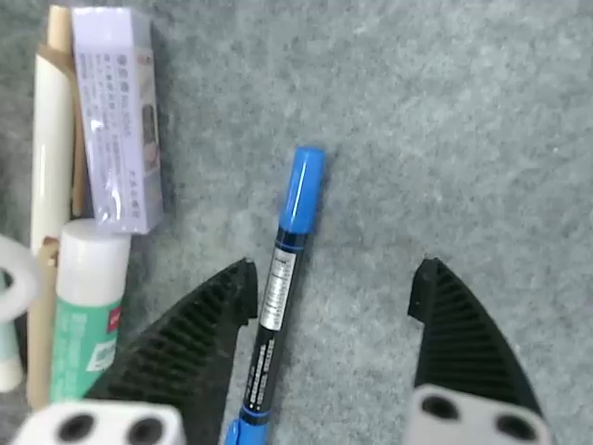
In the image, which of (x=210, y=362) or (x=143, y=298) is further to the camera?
(x=143, y=298)

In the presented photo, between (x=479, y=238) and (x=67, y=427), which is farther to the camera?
(x=479, y=238)

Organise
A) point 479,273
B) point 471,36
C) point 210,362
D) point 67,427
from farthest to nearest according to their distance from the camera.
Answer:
point 479,273, point 471,36, point 210,362, point 67,427

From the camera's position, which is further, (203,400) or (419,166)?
(419,166)

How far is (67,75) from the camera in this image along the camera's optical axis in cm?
12.1

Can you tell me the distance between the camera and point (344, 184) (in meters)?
0.134

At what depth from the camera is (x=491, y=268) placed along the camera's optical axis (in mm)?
141

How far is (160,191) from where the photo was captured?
13.5 centimetres

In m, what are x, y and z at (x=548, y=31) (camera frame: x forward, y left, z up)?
(0.120, -0.073, 0.053)

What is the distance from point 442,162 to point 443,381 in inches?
2.87

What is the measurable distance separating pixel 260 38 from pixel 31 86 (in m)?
0.072

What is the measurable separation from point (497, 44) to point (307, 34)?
0.054 m

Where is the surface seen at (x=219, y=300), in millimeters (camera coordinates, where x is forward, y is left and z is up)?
(113, 20, -22)

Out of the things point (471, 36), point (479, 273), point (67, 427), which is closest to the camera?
point (67, 427)

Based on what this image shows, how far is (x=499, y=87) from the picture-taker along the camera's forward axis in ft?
0.408

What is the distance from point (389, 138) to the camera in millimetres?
130

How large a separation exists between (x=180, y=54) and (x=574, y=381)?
176mm

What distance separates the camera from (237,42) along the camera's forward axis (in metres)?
0.123

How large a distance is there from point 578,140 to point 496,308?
0.060 metres

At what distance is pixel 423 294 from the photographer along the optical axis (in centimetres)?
11.4

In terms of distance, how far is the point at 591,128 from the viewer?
12.7 centimetres

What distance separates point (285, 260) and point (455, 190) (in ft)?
0.192

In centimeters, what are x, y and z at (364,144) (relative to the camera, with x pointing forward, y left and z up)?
(13.0, -2.3, 2.3)
